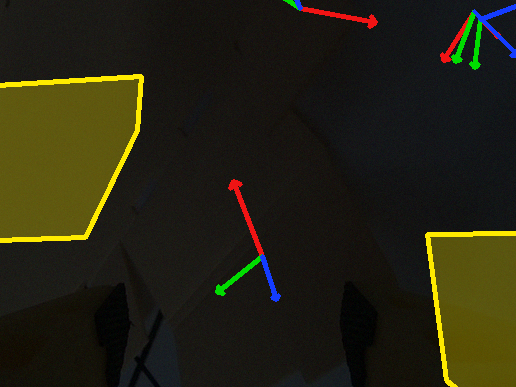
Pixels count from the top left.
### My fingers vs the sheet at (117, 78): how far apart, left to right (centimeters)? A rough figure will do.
Probably 5 centimeters left.

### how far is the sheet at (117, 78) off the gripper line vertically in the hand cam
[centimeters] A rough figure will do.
Approximately 2 centimeters up.

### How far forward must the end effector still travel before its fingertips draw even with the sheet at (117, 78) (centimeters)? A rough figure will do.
Around 10 centimeters forward.

